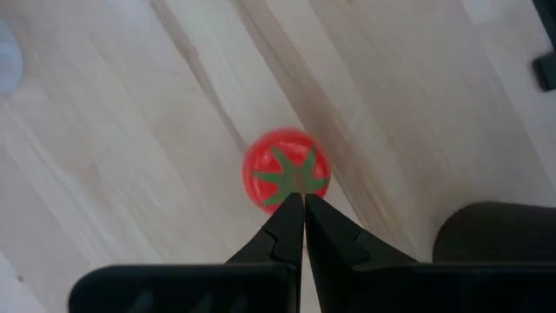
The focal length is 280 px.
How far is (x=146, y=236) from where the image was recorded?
20.6 centimetres

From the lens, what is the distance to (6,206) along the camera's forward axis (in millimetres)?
201

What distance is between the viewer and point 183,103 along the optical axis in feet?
0.648

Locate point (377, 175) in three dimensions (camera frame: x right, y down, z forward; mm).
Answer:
(72, 12, 207)

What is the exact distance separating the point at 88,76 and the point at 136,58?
1.43 inches

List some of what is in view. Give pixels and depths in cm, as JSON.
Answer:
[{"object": "red tomato", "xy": [287, 169], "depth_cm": 16.1}]

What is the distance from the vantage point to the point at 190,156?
0.660ft

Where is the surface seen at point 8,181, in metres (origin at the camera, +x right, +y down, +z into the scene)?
(-0.194, 0.016, 0.199)

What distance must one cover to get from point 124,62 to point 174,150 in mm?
70

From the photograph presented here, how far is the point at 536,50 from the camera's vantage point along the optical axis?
0.665ft

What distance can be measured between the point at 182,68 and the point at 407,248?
8.35 inches

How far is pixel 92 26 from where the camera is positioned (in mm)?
191

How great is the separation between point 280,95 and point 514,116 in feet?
0.575

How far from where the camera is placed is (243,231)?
0.682 ft

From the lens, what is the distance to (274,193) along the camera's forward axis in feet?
0.529
